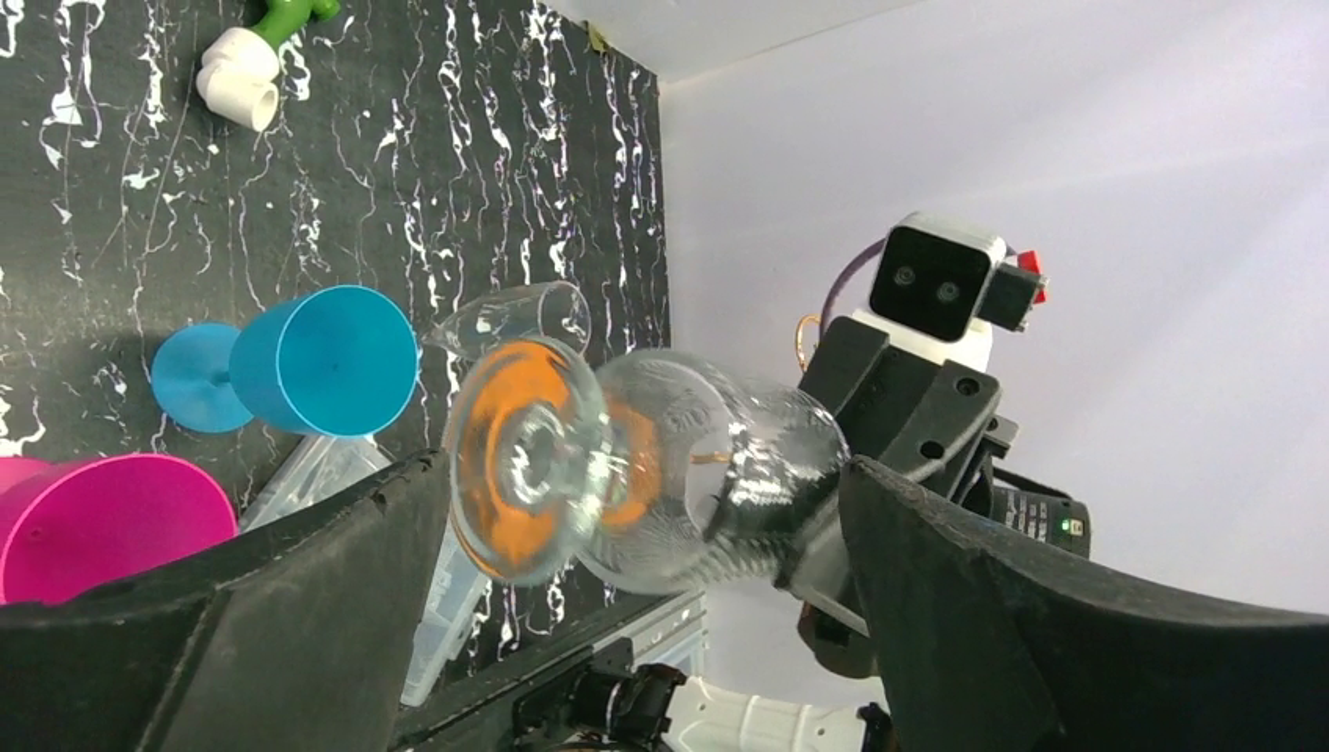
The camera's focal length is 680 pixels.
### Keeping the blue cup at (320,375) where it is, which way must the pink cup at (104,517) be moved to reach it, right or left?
right

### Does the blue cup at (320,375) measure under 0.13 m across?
yes

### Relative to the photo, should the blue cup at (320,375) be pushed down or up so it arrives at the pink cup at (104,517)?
down

